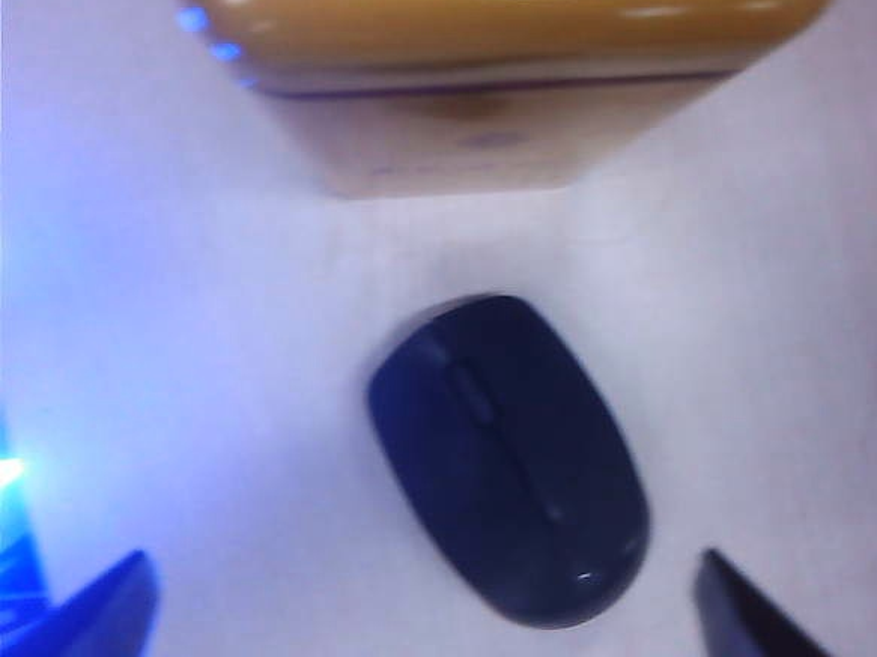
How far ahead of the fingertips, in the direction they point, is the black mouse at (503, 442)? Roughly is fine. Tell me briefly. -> Roughly 8 centimeters.
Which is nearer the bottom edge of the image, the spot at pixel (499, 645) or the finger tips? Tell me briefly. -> The spot at pixel (499, 645) is closer to the bottom edge than the finger tips.
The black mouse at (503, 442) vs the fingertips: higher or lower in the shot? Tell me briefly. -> The black mouse at (503, 442) is higher in the shot.
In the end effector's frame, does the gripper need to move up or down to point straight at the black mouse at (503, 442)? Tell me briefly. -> It's down in the gripper's frame.
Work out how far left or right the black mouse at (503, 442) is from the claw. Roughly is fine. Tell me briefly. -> For the black mouse at (503, 442): 1 centimeter right.
